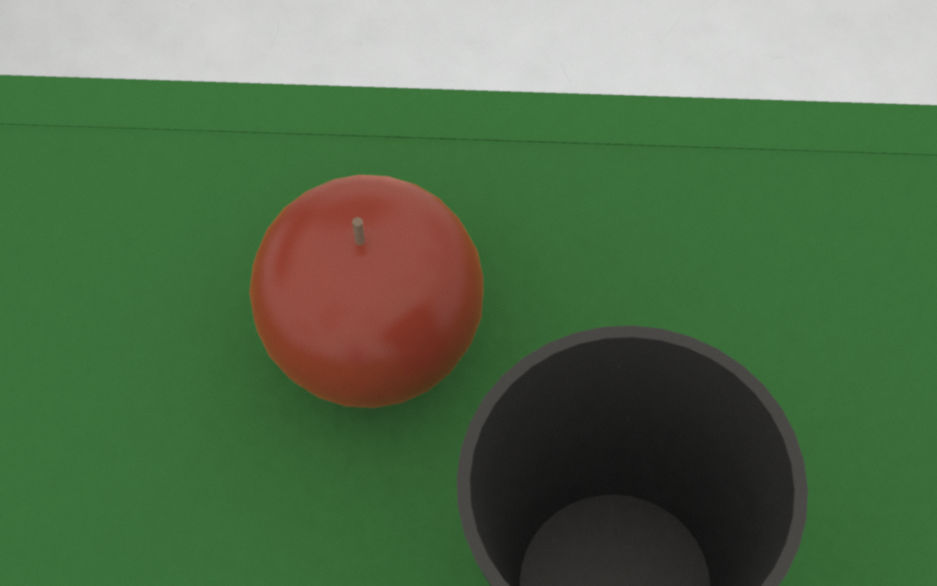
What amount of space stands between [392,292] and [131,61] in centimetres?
156.7

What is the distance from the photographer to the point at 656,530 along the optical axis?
0.51 metres

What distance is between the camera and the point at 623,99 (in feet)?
1.86

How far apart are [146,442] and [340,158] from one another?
101 mm

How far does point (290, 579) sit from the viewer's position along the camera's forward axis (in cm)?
50.5

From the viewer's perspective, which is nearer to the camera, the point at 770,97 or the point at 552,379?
the point at 552,379

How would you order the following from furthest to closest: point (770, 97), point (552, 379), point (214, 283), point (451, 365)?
1. point (770, 97)
2. point (214, 283)
3. point (451, 365)
4. point (552, 379)

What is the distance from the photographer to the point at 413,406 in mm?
526

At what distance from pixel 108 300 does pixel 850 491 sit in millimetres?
211

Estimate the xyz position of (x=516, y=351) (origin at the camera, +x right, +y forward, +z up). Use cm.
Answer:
(1.3, 53.3, -1.6)

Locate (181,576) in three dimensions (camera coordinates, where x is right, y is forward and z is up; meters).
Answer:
(-0.075, 0.506, -0.074)

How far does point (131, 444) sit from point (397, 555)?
8.0 centimetres

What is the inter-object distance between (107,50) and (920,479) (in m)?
1.60

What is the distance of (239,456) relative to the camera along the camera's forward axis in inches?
20.48

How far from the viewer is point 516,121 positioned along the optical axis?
22.23 inches

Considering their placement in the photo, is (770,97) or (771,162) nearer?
(771,162)

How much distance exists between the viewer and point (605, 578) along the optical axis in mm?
499

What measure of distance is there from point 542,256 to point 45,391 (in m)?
0.14

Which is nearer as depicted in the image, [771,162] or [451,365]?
[451,365]

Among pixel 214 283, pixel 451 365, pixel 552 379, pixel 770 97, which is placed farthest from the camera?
pixel 770 97

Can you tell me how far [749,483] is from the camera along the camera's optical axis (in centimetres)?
46.2

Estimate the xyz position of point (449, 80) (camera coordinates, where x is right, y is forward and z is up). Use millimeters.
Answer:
(-19, 1977, 218)

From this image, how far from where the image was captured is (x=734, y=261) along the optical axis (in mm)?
544
